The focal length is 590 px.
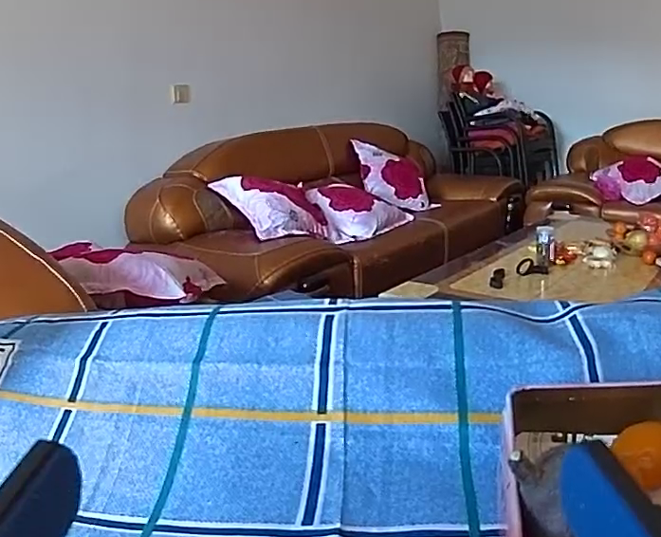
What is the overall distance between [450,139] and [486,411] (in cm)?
382.5

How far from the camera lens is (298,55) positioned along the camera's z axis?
317.0 centimetres

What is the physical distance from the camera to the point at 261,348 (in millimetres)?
346

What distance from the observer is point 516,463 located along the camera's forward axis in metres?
0.20

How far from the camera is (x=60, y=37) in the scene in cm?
211.6

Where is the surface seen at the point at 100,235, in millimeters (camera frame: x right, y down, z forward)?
(-1002, -145, 2389)

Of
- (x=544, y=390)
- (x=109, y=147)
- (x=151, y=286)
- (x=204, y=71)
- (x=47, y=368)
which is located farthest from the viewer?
(x=204, y=71)

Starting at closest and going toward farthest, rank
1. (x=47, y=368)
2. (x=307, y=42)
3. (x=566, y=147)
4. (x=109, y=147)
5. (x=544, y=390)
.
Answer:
(x=544, y=390) < (x=47, y=368) < (x=109, y=147) < (x=307, y=42) < (x=566, y=147)

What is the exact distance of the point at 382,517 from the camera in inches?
10.03

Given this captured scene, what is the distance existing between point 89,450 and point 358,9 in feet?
12.15

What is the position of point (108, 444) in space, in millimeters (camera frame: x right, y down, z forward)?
(-126, 100, 304)

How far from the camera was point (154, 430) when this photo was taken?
310 millimetres

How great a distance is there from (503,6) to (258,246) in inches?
121.58

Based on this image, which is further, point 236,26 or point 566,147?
point 566,147

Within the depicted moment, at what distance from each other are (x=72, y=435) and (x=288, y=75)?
3.06 m

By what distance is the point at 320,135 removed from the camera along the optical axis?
304.6cm

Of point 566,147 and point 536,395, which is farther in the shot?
point 566,147

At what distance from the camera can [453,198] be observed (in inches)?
126.81

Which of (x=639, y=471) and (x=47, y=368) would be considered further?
(x=47, y=368)

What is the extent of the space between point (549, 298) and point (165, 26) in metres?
2.11

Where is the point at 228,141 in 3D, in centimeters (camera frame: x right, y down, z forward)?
(-48.4, -60.2, 268.4)

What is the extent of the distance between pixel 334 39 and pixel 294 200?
1.52 meters

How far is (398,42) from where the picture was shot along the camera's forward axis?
3849 millimetres
